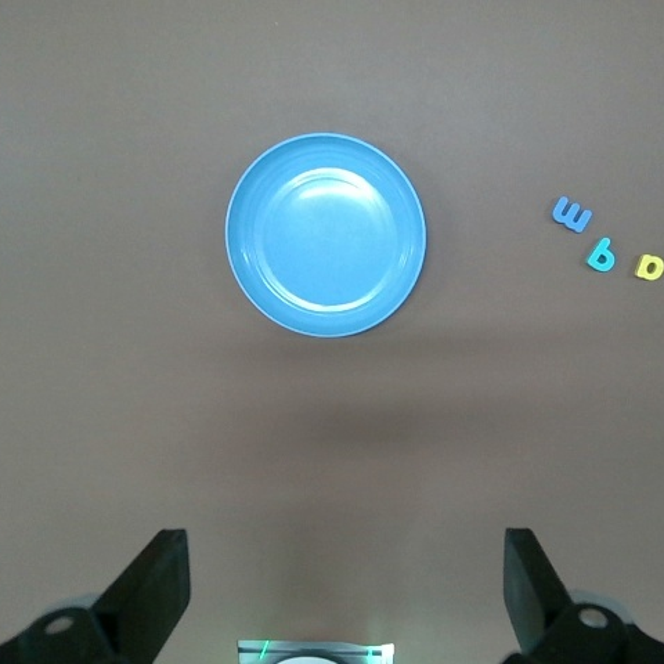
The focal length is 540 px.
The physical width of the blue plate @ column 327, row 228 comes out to 19.7 centimetres.
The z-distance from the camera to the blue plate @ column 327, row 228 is 54.3 centimetres.
